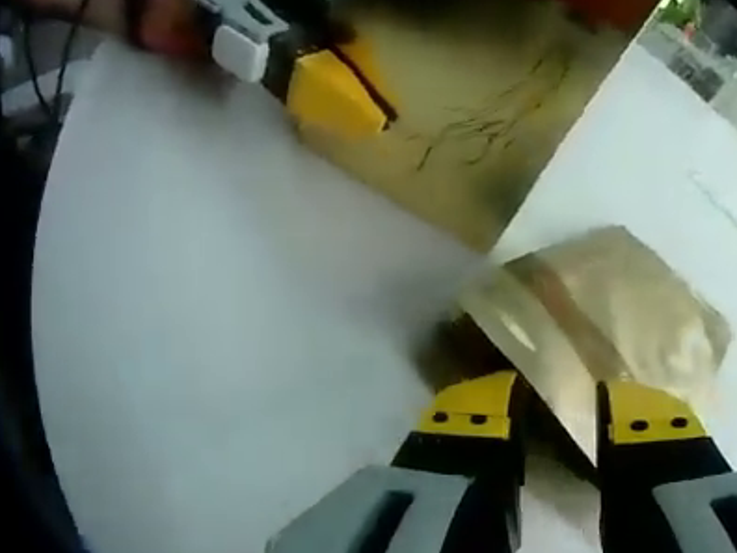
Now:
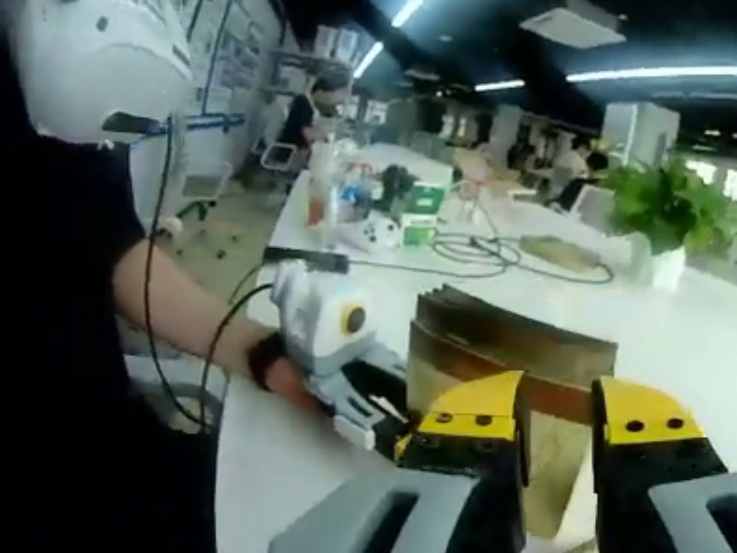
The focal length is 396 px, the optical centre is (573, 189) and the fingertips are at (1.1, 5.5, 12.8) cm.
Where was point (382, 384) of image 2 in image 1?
out of view
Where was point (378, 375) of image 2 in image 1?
out of view
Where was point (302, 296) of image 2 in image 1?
out of view
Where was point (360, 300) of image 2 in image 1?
out of view
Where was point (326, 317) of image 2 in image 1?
out of view
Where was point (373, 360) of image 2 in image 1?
out of view
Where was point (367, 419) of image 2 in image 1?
[264, 28]
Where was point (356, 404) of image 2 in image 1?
[253, 10]
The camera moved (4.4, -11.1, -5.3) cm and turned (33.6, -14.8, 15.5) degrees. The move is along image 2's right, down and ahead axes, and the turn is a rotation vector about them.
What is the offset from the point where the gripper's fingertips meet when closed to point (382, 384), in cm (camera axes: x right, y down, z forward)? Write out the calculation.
Match in image 1: out of view, so can't triangulate
Estimated depth ≈ 26.1 cm
Right of the camera ≈ -15.2 cm
Down from the camera ≈ 15.5 cm
From the fingertips = (right, down, depth) − fingertips = (-15.2, 15.5, 26.1) − (1.1, 5.5, 12.8) = (-16.3, 10.0, 13.3) cm
If I closed now, would that point be between the fingertips? no
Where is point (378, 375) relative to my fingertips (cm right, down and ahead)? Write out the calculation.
Match in image 1: out of view, so can't triangulate
Estimated depth ≈ 26.7 cm
Right of the camera ≈ -15.8 cm
Down from the camera ≈ 15.0 cm
From the fingertips = (right, down, depth) − fingertips = (-15.8, 15.0, 26.7) − (1.1, 5.5, 12.8) = (-16.9, 9.5, 13.9) cm
If I closed now, would that point be between the fingertips? no
